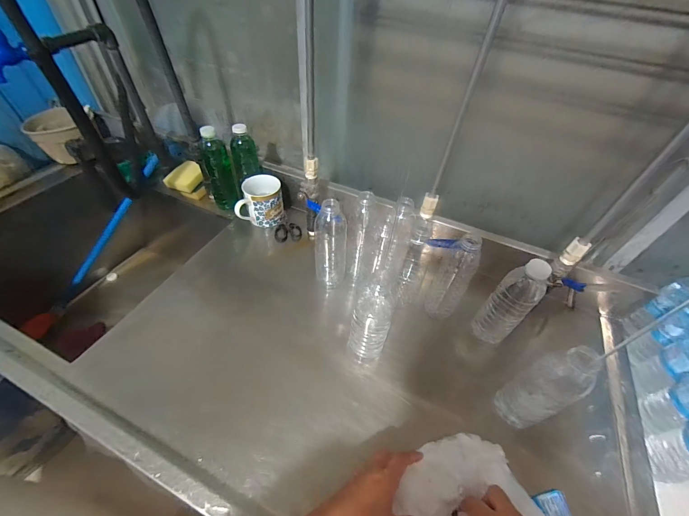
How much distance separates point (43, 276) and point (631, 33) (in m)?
1.647

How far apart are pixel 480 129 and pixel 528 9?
228 millimetres

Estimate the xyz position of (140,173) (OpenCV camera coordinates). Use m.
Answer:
(-0.569, -0.235, 0.847)

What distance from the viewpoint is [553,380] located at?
38.5 centimetres

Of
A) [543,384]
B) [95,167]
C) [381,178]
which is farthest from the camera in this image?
[95,167]

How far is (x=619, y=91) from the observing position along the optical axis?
63.7cm

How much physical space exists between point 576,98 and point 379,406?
777 mm

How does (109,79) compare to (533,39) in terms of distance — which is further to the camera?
(109,79)

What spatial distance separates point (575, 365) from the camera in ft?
1.173

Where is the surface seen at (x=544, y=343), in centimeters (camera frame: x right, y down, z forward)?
(42.8, 18.3, 64.9)

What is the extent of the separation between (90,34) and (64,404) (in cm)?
66.6

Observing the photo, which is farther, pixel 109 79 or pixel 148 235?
pixel 148 235

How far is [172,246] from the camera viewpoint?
1.181 metres

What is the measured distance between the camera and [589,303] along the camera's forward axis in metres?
0.637

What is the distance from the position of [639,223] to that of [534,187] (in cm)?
18.3

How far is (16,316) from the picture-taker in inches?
35.24

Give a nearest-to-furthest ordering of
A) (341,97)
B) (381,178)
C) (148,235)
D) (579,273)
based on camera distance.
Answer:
(579,273) < (341,97) < (381,178) < (148,235)

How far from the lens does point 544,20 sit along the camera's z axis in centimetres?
61.4

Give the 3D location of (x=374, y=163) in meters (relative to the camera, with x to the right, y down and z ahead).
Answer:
(0.075, -0.238, 0.762)

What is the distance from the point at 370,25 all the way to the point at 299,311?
655 millimetres

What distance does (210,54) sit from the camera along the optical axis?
777 mm

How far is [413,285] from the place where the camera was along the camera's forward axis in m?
0.613

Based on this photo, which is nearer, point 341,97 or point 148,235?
point 341,97
